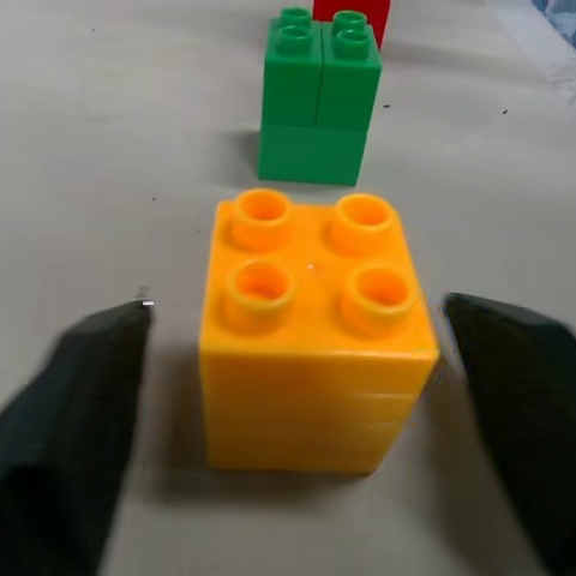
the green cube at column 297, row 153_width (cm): 1.5
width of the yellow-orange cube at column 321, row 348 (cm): 3.3
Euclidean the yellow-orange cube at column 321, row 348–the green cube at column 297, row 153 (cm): 8.7
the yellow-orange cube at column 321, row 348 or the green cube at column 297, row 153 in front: yellow-orange cube
